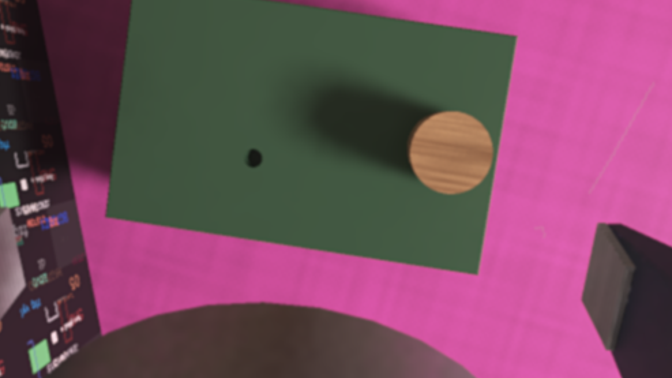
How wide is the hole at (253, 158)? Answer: 0.6 centimetres
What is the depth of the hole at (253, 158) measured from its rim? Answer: 0.6 centimetres
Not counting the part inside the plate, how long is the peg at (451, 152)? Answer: 2.0 centimetres
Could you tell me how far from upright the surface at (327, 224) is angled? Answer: 90 degrees
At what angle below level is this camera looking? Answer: 83 degrees
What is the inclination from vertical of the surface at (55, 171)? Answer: 0 degrees
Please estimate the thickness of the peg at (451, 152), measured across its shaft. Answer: 2.2 centimetres
